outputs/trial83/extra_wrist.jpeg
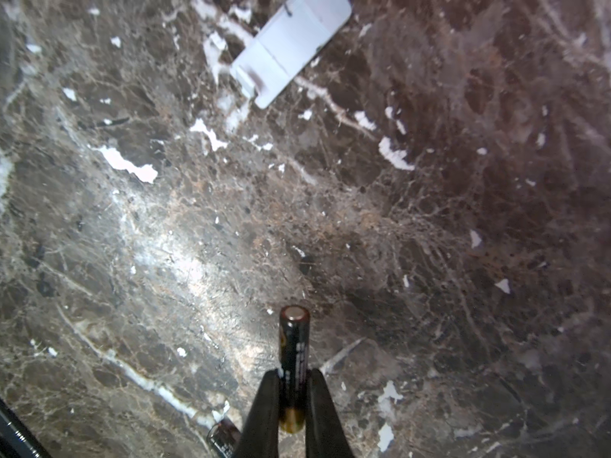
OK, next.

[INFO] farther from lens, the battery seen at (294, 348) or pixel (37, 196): pixel (37, 196)
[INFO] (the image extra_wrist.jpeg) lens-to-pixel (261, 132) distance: 12.9 cm
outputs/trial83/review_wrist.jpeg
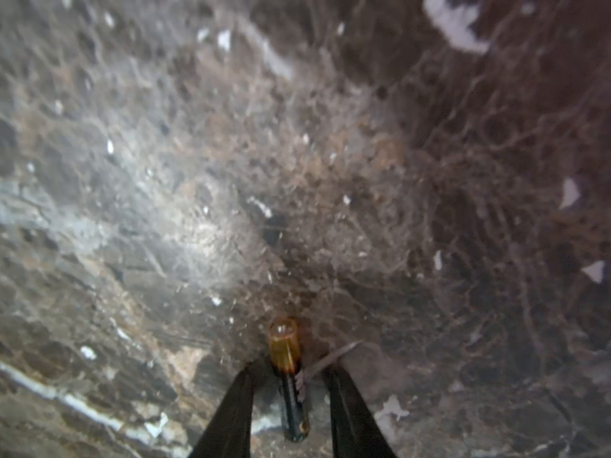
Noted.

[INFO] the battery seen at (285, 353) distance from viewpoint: 8.3 cm
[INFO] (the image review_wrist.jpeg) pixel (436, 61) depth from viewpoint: 6.9 cm
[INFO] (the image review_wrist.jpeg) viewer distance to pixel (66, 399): 9.3 cm
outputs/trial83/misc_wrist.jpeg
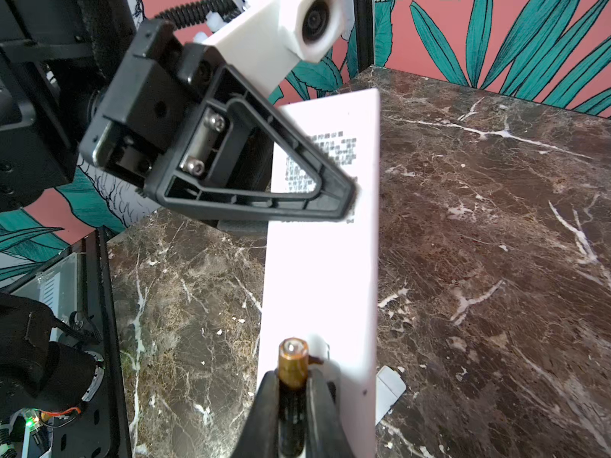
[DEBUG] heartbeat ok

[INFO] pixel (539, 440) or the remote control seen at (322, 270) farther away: pixel (539, 440)
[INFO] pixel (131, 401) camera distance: 28.8 cm
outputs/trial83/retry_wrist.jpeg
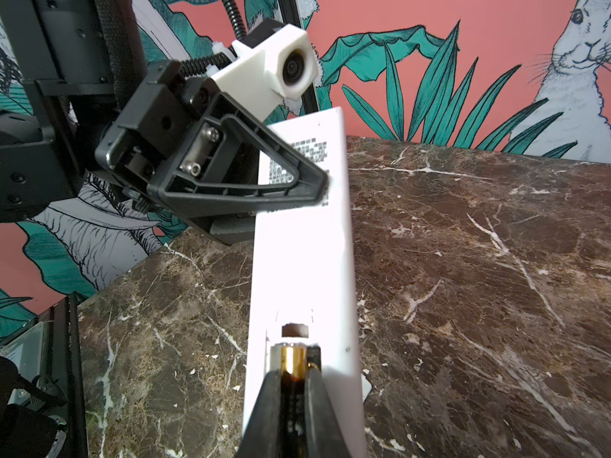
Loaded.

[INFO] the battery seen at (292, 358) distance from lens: 8.6 cm
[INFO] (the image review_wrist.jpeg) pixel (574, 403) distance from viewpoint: 10.3 cm
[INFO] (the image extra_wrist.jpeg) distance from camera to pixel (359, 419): 14.1 cm
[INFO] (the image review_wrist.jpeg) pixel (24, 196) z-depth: 7.2 cm
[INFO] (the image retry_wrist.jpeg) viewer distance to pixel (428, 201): 42.6 cm
